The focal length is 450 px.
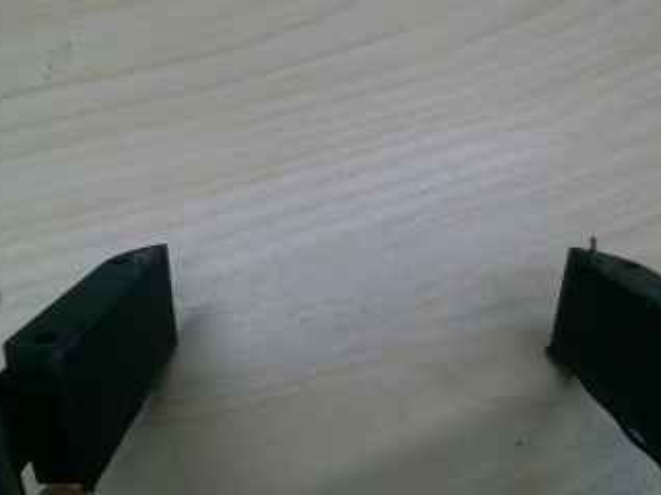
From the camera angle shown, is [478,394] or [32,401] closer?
[32,401]

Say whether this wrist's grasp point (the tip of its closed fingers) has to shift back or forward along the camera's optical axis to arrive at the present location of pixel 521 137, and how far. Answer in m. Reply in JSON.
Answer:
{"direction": "forward", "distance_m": 0.019}

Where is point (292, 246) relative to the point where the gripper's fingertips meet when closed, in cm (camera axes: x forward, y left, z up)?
(0.2, 1.8, 0.8)

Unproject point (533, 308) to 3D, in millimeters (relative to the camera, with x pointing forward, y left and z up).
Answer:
(108, -49, -15)

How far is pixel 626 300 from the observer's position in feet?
0.229

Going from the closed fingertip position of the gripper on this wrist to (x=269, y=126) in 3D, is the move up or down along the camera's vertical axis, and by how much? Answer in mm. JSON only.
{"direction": "up", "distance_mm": 44}

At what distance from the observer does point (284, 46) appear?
0.151 metres

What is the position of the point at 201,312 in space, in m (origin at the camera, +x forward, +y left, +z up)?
(0.107, 0.031, -0.016)

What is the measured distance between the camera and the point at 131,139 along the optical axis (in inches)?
5.19

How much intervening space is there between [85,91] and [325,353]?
0.113 m

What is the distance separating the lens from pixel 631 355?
0.070 m

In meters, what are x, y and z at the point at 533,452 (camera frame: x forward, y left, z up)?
(0.093, -0.042, -0.043)

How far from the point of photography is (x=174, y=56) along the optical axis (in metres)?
0.148

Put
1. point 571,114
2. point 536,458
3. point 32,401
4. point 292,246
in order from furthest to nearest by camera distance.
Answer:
point 571,114
point 292,246
point 536,458
point 32,401

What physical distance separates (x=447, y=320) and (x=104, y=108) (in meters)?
0.119

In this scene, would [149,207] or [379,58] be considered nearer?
[149,207]

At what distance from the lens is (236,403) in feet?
0.320

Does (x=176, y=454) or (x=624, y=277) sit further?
(x=176, y=454)

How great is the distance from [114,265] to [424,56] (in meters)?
0.118

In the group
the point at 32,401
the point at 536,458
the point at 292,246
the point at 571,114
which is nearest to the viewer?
the point at 32,401

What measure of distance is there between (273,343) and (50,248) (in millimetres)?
65

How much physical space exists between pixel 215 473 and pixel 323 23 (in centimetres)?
14.2

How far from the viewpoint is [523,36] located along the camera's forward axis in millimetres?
153

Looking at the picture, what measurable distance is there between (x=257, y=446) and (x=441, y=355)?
0.147 ft

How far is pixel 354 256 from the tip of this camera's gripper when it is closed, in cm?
0.6

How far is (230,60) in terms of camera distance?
0.147 metres

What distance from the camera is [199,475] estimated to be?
0.299 feet
